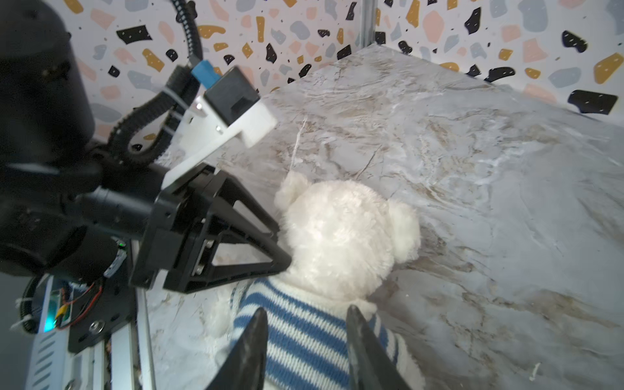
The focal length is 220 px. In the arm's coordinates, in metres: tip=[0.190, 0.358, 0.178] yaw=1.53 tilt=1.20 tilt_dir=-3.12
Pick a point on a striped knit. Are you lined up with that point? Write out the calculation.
Striped knit: at (306, 348)
Where the gripper would land if lowered straight down: (320, 347)
Gap right in the picture ≈ -0.010 m
Gap up in the picture ≈ 0.000 m
Picture right, in the arm's axes = (cos(yaw), sin(yaw)) = (cos(1.53), sin(1.53)) = (0.041, 0.999)
Picture up, in the arm's axes = (-sin(yaw), cos(yaw)) = (-0.999, 0.041)
Move = gap right × picture right + gap up × picture up = -0.010 × (0.041, 0.999) + 0.000 × (-0.999, 0.041) = (0.000, -0.010) m
Target = tip + move = (0.190, 0.358) + (0.000, -0.010) = (0.190, 0.348) m
Length of the move = √(0.000² + (-0.010)²) = 0.010 m
Lined up (within 0.02 m)? 0.010 < 0.02, so yes
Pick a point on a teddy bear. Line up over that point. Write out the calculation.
Teddy bear: at (349, 233)
Where the gripper would land if lowered straight down: (320, 347)
Gap right in the picture ≈ 0.029 m
Gap up in the picture ≈ 0.074 m
Picture right, in the arm's axes = (cos(yaw), sin(yaw)) = (cos(1.53), sin(1.53)) = (0.041, 0.999)
Picture up, in the arm's axes = (-sin(yaw), cos(yaw)) = (-0.999, 0.041)
Move = gap right × picture right + gap up × picture up = 0.029 × (0.041, 0.999) + 0.074 × (-0.999, 0.041) = (-0.073, 0.032) m
Target = tip + move = (0.190, 0.358) + (-0.073, 0.032) = (0.117, 0.390) m
Length of the move = √((-0.073)² + 0.032²) = 0.080 m
Lined up before the move (within 0.02 m)? 0.080 ≥ 0.02, so no
